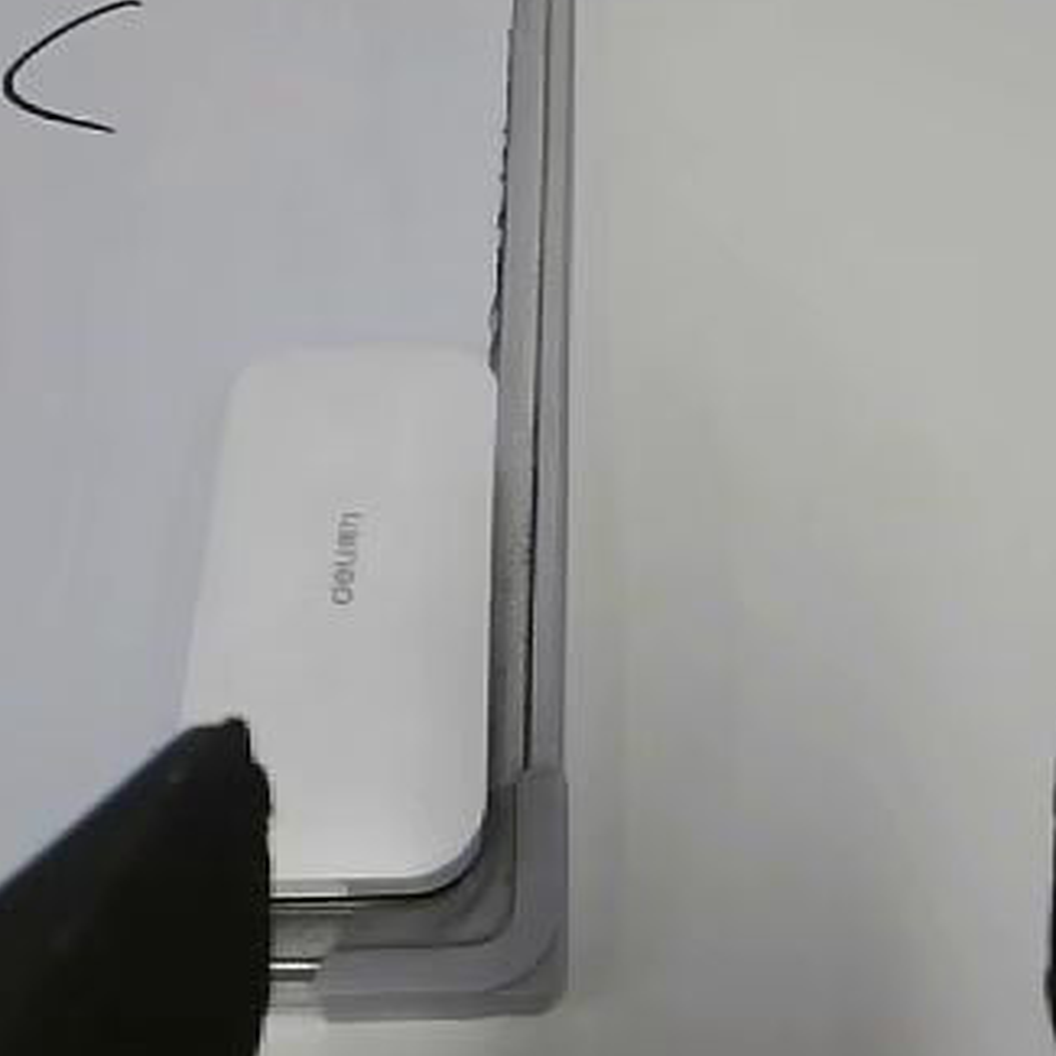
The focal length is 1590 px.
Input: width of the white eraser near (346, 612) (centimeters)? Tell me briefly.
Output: A gripper closing on the white eraser near (346, 612) needs an opening of about 6 centimeters.
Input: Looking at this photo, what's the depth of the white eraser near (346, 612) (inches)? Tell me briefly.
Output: In camera coordinates, the white eraser near (346, 612) has a depth of 14 inches.
